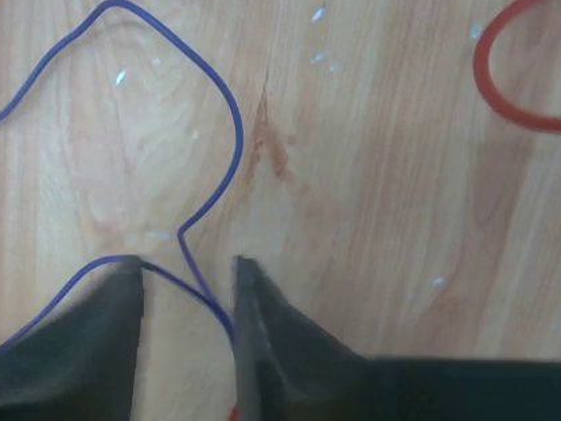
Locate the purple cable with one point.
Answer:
(238, 141)

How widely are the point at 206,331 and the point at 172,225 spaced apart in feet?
0.12

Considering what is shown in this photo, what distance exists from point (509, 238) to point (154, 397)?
0.383 feet

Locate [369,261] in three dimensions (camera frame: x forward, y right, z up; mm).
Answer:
(171, 25, -15)

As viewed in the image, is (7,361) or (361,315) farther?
(361,315)

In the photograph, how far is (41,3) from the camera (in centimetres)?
14.4

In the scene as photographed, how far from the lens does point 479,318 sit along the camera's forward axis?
0.586 ft

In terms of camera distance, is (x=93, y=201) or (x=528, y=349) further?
(x=528, y=349)

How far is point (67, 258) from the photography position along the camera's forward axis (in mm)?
165

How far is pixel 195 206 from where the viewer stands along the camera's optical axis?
0.16m

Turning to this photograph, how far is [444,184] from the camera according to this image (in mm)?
166

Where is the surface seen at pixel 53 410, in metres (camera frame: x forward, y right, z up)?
(0.061, -0.025, -0.022)

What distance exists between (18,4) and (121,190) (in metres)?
0.06

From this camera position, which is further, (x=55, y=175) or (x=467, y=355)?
(x=467, y=355)

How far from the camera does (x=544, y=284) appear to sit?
17.6 centimetres

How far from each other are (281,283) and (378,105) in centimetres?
5.7

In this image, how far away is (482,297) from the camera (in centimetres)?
17.7

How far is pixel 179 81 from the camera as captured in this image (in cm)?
15.2
